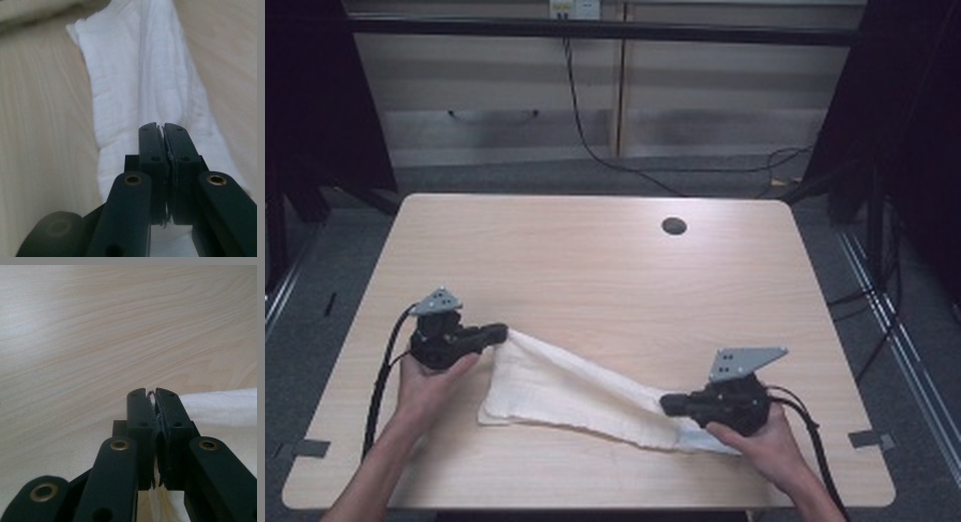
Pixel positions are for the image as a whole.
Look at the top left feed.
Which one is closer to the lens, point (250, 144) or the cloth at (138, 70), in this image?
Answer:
Point (250, 144), I think.
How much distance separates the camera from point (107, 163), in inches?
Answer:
The camera is 6.7 in from point (107, 163).
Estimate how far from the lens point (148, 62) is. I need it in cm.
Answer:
Close to 19.9 cm.
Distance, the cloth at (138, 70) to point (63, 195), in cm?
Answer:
Around 12.5 cm, point to point.
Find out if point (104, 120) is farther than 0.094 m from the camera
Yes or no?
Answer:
Yes.
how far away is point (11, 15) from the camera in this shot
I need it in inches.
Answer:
Around 15.8 in.
